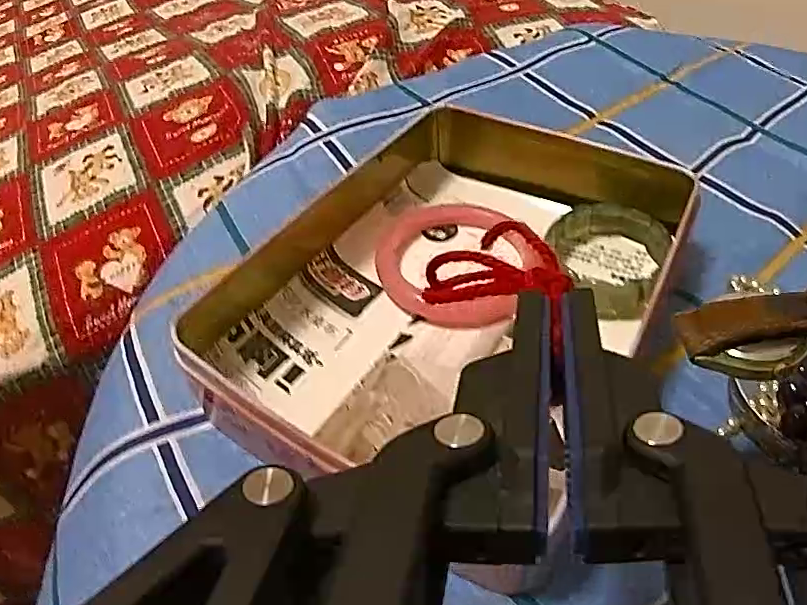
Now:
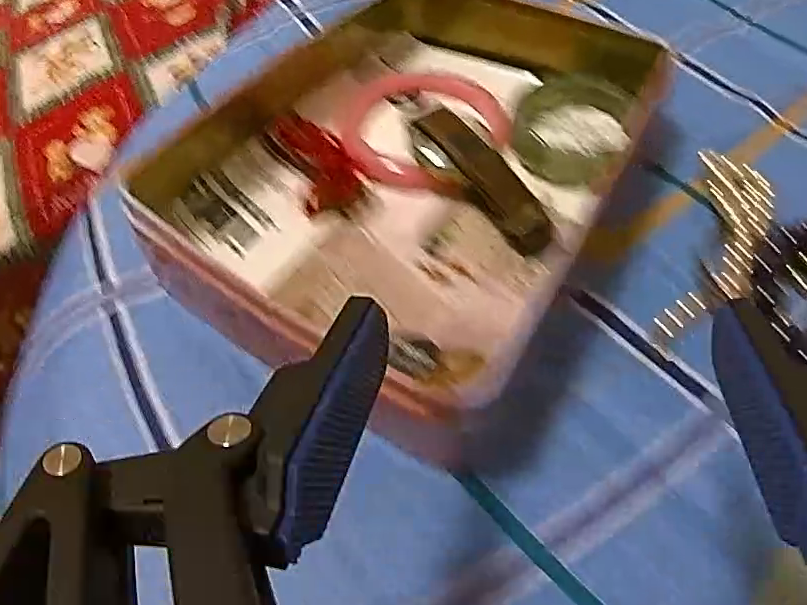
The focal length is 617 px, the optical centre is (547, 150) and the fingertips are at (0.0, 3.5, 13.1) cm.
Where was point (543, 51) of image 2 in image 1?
[569, 180]
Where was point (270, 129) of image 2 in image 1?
[310, 267]
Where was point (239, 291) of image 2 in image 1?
[287, 433]
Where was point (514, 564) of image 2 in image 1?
out of view
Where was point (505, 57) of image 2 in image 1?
[533, 186]
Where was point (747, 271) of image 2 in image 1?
[779, 393]
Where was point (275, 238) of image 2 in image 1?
[321, 376]
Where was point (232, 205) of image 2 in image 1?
[278, 345]
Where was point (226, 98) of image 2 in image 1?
[265, 239]
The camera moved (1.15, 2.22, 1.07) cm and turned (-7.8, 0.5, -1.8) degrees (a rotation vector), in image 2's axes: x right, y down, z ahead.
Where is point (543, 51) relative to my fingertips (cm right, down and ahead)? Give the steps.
Same point in image 1: (569, 180)
Lens distortion: small
Without the rotation = (569, 180) rotated by (7.8, -0.5, 1.8) degrees = (564, 96)
Shift in y = 96 - 51 = 45 px
Pixels from centre = 96 - 150 = -54 px
Depth = (focal length * move down - pixels from centre * move ahead) / shift = (617 * 2.22 - (-54) * 1.07) / 45 = (1369.74 - (-57.78)) / 45 = 1427.52 / 45 = 31.7 cm
Right of the camera = (x - centre x) * depth / focal length = (543 - 547) * 31.7 / 617 = -0.2 cm
Down from the camera = (y - centre y) * depth / focal length = (51 - 150) * 31.7 / 617 = -5.1 cm
From the fingertips = (right, down, depth) - fingertips = (-0.2, -5.1, 31.7) - (0.0, 3.5, 13.1) = (-0.2, -8.6, 18.6) cm
If I closed now, would that point be between the fingertips? no
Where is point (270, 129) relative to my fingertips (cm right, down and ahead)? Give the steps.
Same point in image 1: (310, 267)
Lens distortion: too large to triangulate
Depth by eye ~ 25.3 cm
Right of the camera ~ -12.2 cm
Down from the camera ~ -0.9 cm
From the fingertips = (right, down, depth) - fingertips = (-12.2, -0.9, 25.3) - (0.0, 3.5, 13.1) = (-12.2, -4.4, 12.2) cm
If I closed now, would that point be between the fingertips? no
